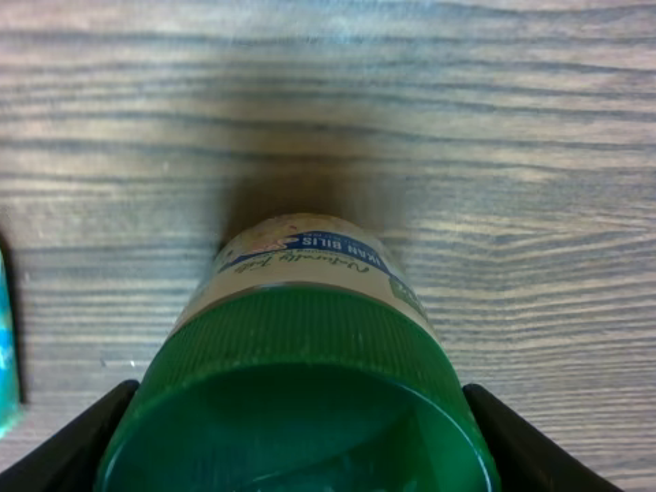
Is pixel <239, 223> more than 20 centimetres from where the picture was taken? No.
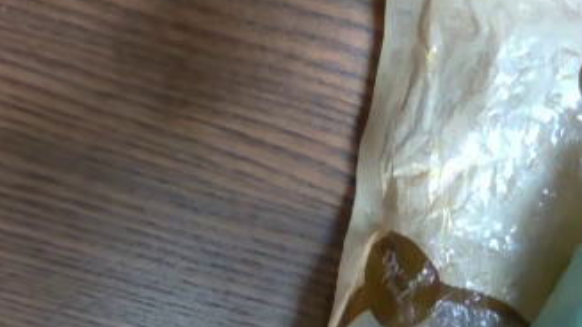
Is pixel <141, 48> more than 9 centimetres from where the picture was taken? Yes.
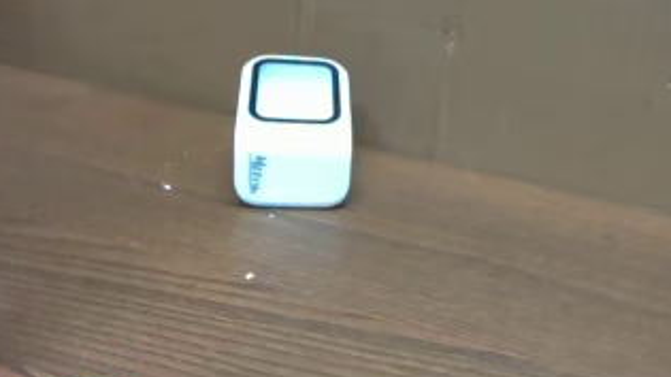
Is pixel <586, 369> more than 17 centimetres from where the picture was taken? Yes.
